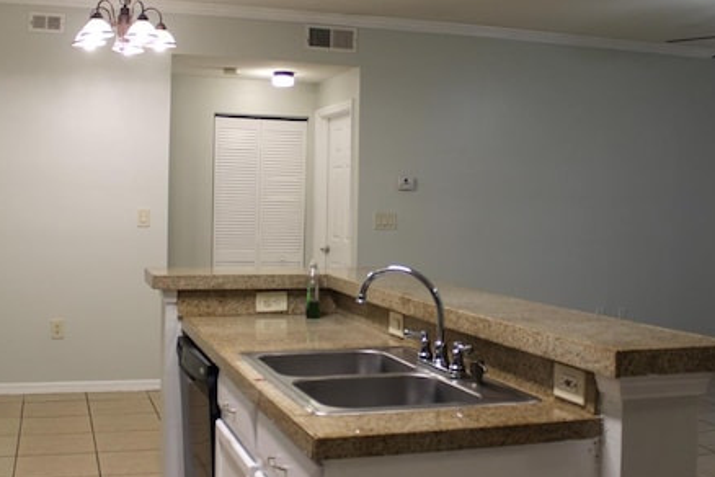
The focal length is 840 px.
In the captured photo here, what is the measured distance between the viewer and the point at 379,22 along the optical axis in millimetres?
6015

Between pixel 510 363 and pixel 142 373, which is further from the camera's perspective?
pixel 142 373

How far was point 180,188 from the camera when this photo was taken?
6.55 meters

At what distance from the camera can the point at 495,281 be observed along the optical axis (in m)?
6.47

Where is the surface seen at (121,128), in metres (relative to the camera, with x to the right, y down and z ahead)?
(-1.57, -0.73, 5.49)

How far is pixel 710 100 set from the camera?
7101 millimetres

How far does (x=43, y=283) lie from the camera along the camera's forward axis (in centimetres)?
543

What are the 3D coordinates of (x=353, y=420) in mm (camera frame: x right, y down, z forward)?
(-9, 353, 1641)

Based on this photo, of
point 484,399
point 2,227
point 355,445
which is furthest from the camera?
point 2,227

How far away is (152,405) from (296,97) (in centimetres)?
289

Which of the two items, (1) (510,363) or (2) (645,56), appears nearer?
(1) (510,363)

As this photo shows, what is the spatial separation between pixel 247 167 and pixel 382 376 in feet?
15.4

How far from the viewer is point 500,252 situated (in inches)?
255

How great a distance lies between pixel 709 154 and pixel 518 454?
6140 millimetres

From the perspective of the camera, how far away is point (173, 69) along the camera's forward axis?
246 inches

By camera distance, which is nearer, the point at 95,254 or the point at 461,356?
the point at 461,356

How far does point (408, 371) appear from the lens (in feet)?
7.62

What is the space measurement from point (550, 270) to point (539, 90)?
4.59 ft

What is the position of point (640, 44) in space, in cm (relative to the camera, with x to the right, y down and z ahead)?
(227, -155, 680)

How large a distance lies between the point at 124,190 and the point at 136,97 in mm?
625

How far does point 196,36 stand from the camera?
18.4 feet

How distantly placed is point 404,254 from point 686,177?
260 cm

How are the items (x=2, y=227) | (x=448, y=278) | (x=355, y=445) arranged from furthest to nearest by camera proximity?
(x=448, y=278)
(x=2, y=227)
(x=355, y=445)
